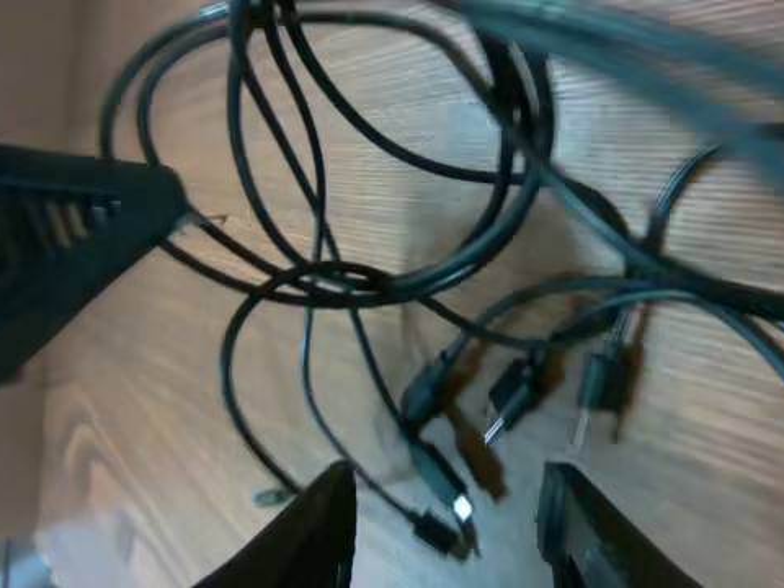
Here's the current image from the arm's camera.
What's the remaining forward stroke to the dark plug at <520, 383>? Roughly 83 mm.
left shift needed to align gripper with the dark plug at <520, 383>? Nope.
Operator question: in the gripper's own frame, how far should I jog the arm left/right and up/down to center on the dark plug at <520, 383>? Right 22 mm / down 34 mm.
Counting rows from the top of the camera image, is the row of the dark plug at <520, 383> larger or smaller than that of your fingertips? Smaller.
